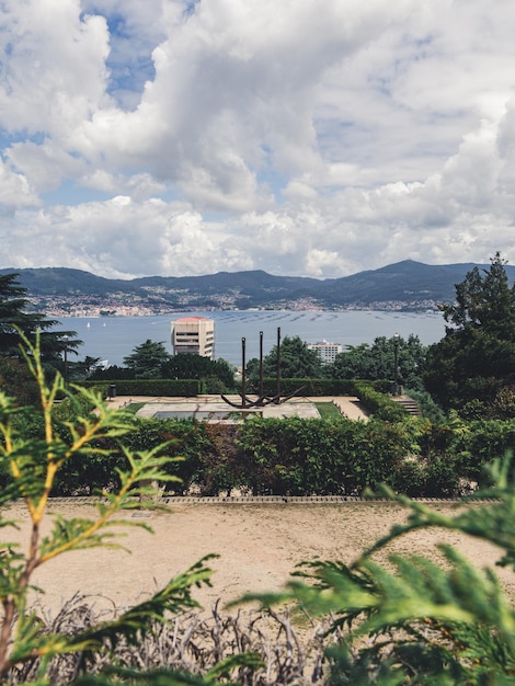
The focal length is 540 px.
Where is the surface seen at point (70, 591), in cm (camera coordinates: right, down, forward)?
(-239, 318, 688)

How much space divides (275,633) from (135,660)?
10.8ft

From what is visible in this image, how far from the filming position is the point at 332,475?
11438 mm

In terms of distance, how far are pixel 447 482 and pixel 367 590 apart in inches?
407

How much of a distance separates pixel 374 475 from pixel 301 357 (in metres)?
28.2

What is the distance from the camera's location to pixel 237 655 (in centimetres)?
221

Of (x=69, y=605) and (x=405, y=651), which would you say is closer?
(x=405, y=651)

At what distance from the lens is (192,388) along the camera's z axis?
96.6 feet

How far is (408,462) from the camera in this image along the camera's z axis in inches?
456

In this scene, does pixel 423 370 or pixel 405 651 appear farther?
pixel 423 370

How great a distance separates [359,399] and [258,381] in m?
7.17

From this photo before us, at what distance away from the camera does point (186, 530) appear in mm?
9172

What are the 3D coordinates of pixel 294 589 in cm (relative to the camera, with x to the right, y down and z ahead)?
(9, 62, 135)

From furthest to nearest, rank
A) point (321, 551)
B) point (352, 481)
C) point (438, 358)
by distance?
point (438, 358) > point (352, 481) > point (321, 551)

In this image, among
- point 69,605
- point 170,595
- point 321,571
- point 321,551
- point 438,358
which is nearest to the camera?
point 321,571

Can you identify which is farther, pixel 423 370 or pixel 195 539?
pixel 423 370

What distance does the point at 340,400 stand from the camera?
2808 centimetres

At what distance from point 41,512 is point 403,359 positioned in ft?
120

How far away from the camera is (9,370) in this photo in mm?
20188

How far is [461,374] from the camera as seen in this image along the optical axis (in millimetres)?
27328

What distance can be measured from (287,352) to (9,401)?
3724 centimetres

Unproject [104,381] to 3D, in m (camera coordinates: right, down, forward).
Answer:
(-8.23, 2.09, 28.95)

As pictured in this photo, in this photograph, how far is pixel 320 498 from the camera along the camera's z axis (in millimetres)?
10961
